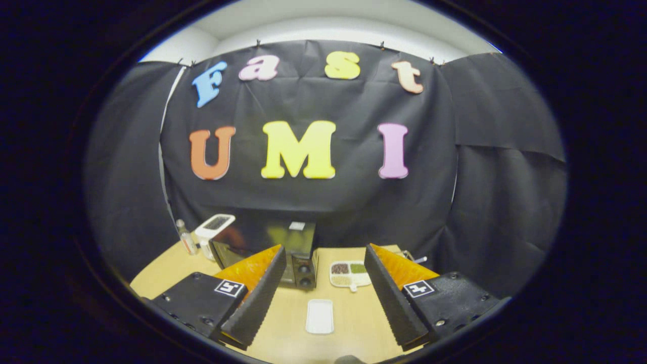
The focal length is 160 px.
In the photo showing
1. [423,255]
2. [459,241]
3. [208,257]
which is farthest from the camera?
[423,255]

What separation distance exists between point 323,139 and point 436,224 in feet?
2.810

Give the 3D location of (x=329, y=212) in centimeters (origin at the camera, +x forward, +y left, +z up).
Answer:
(78.4, -0.6, -15.5)

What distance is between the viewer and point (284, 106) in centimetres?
71.8

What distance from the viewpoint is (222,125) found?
703 mm

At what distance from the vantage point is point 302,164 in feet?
2.503

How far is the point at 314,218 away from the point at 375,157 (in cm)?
45.3

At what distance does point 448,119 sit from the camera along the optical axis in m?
0.721

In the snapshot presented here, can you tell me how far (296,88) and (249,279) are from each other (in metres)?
0.906

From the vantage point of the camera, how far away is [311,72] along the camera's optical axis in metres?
0.685

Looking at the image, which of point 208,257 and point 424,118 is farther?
point 424,118

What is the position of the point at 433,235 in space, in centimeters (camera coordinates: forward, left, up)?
(80.4, -65.6, -36.7)

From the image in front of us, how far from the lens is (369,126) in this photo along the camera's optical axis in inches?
29.29

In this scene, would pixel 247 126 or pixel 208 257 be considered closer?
pixel 208 257

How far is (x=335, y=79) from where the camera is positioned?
0.700m

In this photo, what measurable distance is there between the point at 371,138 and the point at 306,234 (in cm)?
57.8

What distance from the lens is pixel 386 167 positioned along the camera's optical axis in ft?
2.479

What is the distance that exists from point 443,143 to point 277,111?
941 millimetres

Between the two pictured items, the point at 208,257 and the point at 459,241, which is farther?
the point at 459,241

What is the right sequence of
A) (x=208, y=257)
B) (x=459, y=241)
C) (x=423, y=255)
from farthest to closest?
(x=423, y=255), (x=459, y=241), (x=208, y=257)

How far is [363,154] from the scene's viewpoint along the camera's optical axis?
2.478ft

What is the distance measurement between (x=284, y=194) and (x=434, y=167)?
82.1 cm

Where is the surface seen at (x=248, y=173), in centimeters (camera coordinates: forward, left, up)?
(75.7, 40.4, 6.5)
